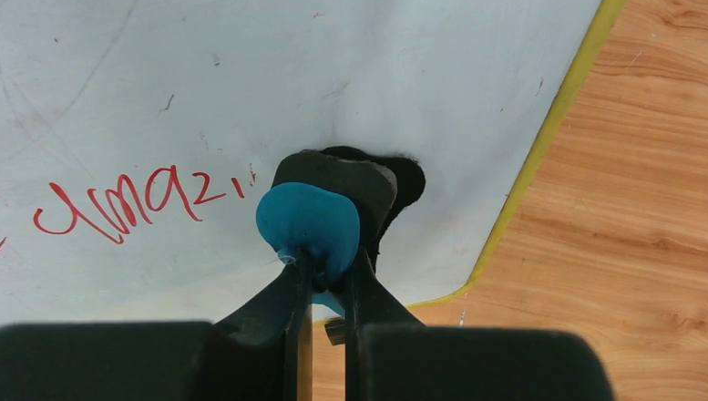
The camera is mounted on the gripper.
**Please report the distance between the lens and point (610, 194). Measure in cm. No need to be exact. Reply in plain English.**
As far as I can tell, point (610, 194) is 29 centimeters from the camera.

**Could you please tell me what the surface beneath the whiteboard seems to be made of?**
Wood or wood-look laminate

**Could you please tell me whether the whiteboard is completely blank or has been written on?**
The whiteboard has been written on.

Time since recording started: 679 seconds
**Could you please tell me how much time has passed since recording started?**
It has been 679 seconds since recording started.

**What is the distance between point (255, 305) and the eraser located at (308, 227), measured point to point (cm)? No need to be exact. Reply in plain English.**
The vector from point (255, 305) to the eraser located at (308, 227) has a length of 3 centimeters.

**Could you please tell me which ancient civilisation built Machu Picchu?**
The Inca

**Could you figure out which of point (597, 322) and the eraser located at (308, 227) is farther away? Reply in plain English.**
Between point (597, 322) and the eraser located at (308, 227), the greater distance from the camera belongs to point (597, 322).

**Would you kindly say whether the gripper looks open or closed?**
Mostly closed

